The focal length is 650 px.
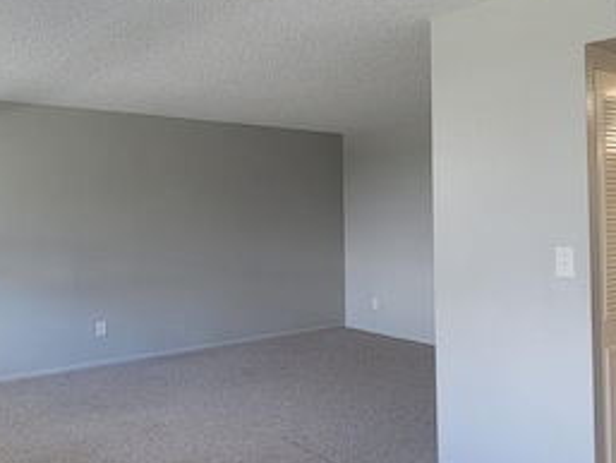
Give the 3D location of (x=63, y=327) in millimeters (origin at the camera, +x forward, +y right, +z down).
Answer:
(5714, -2118, 810)

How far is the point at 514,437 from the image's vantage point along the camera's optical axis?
2.82 metres

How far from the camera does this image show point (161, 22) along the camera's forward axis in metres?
3.12

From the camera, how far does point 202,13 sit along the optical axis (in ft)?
9.76

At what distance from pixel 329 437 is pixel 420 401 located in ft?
3.27

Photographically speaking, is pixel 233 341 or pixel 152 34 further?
pixel 233 341

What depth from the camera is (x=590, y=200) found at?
2500mm

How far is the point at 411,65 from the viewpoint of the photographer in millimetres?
4053

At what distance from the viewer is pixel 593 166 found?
8.27 ft

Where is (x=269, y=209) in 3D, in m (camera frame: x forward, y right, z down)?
(7.09, -0.42, -0.26)

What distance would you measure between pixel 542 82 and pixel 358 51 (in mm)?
1343

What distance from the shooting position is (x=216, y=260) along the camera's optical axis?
6.67 metres

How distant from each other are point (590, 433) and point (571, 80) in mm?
1382

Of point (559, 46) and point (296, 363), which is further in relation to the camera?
point (296, 363)

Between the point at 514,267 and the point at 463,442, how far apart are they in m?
0.87

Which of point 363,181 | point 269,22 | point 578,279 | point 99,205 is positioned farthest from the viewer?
point 363,181

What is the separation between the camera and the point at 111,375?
558 centimetres

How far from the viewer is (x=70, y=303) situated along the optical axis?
18.9 feet

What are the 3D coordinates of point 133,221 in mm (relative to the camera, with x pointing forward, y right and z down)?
(6100, -1637, -112)

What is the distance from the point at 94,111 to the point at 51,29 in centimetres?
265

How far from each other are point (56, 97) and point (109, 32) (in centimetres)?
211

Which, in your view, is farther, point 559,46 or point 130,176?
point 130,176

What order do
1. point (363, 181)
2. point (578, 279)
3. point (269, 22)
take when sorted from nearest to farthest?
point (578, 279) < point (269, 22) < point (363, 181)
